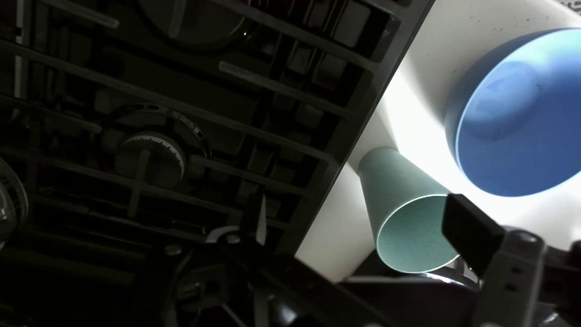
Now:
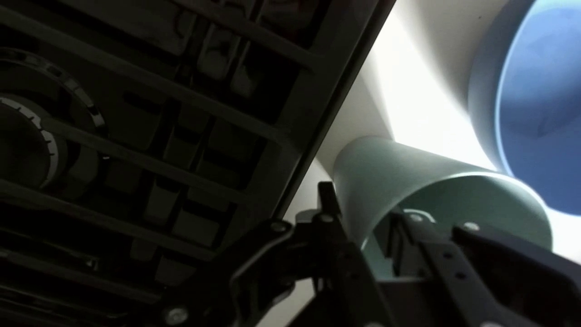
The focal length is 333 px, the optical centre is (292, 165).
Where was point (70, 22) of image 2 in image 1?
[192, 88]
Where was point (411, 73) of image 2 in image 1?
[409, 107]
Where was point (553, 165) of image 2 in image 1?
[500, 161]
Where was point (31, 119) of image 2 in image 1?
[169, 147]
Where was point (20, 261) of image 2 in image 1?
[175, 232]
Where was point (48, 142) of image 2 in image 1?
[179, 161]
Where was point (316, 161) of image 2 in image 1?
[346, 165]
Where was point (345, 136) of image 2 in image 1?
[367, 147]
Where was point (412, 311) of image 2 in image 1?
on the gripper
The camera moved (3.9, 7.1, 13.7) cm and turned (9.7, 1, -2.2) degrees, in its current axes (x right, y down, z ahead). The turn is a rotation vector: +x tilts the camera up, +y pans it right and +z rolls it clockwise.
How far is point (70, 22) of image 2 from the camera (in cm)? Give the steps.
Same point in image 1: (192, 88)
Lens distortion: small
Without the rotation = (192, 88) rotated by (-9.7, -1, 2.2) degrees = (190, 142)
Parallax in x = 190 - 70 = 120 px
Pixels from centre = 190 - 292 = -102 px
Depth = (focal length * move right - pixels from centre * move ahead) / parallax = (333 * 3.9 - (-102) * 13.7) / 120 = (1298.7 - (-1397.4)) / 120 = 2696.1 / 120 = 22.5 cm
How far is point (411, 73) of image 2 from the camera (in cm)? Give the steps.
Same point in image 1: (409, 107)
Lens distortion: small
Without the rotation = (409, 107) rotated by (-9.7, -1, 2.2) degrees = (402, 168)
Parallax in y = 168 - 73 = 95 px
Pixels from centre = 168 - 165 = 3 px
Depth = (focal length * move down - pixels from centre * move ahead) / parallax = (333 * 7.1 - 3 * 13.7) / 95 = (2364.3 - 41.1) / 95 = 2323.2 / 95 = 24.5 cm
